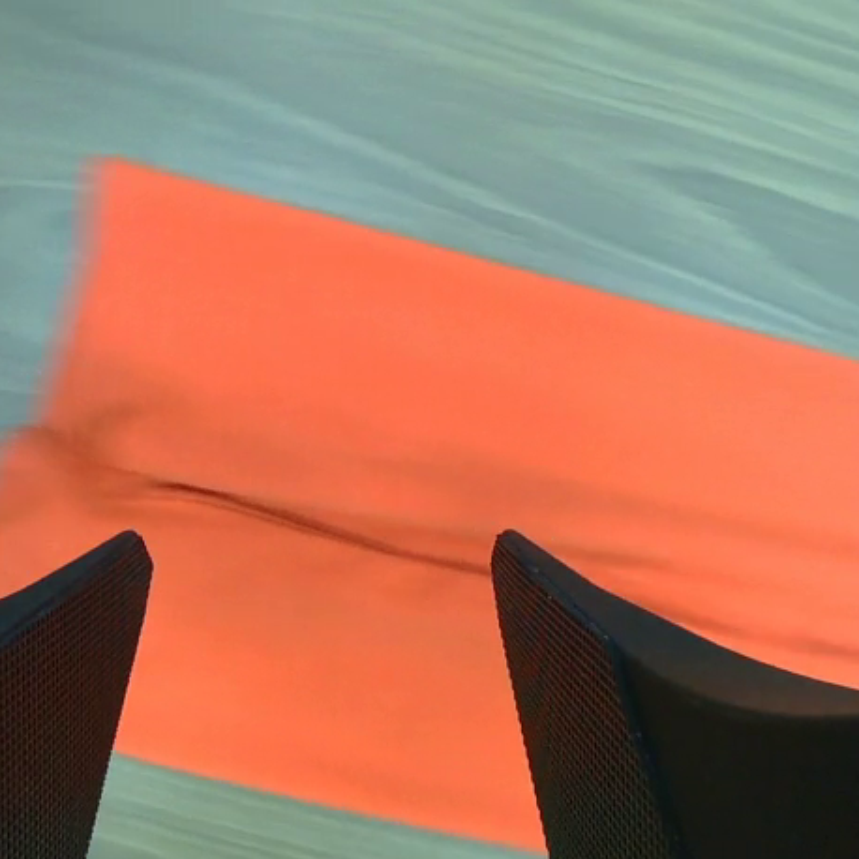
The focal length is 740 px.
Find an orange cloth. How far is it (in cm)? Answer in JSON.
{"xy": [314, 402], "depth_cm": 25.0}
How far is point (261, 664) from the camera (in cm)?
26.2
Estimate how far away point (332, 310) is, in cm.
24.8
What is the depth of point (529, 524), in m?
0.259
